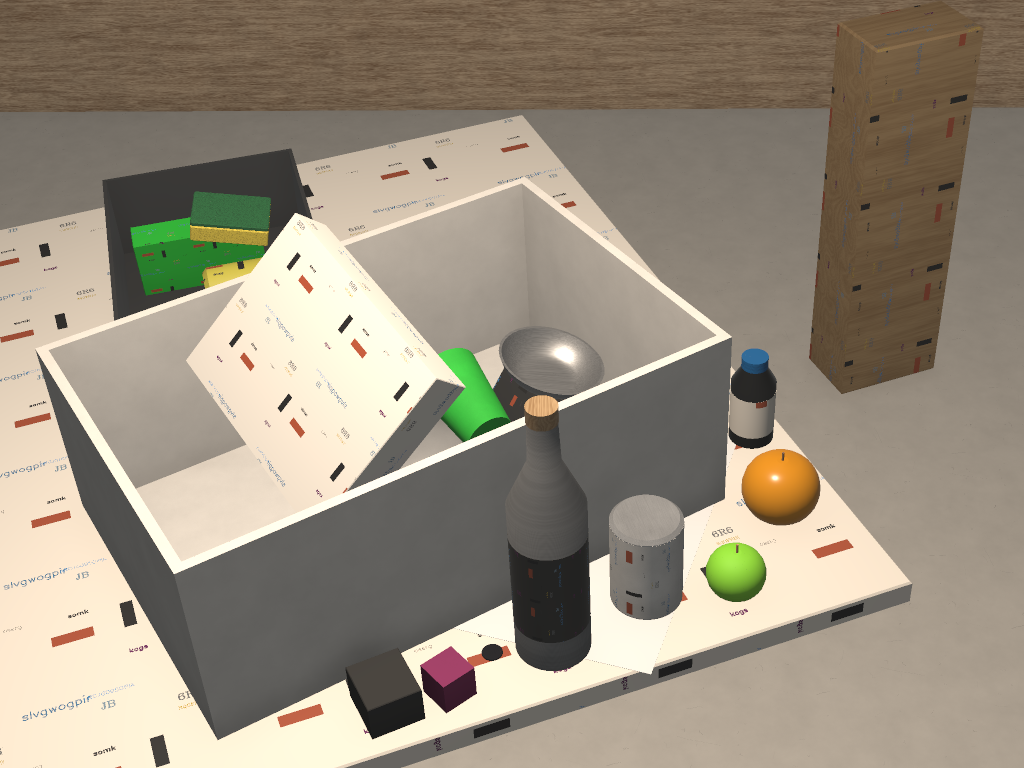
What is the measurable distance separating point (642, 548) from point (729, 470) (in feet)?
0.90

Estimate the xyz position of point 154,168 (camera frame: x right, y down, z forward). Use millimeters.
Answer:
(-906, -546, 3817)

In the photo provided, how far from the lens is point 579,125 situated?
388.1 cm

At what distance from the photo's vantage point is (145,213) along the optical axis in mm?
2091

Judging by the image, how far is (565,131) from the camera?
151.95 inches

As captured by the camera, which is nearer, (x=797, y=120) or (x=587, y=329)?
(x=587, y=329)

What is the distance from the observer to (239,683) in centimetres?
140.1

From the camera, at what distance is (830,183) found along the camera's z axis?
109.03 inches

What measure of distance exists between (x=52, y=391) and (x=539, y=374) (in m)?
0.51

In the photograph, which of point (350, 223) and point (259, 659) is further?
point (350, 223)

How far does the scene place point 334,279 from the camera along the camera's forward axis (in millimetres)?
1509

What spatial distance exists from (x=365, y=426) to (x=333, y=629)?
19.6 centimetres

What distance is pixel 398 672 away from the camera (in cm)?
142.5

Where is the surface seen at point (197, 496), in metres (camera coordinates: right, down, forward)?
(-0.355, 0.127, 1.700)

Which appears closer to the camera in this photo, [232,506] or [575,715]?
[232,506]

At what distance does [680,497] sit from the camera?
1.61 m

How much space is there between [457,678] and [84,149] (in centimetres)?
285.3
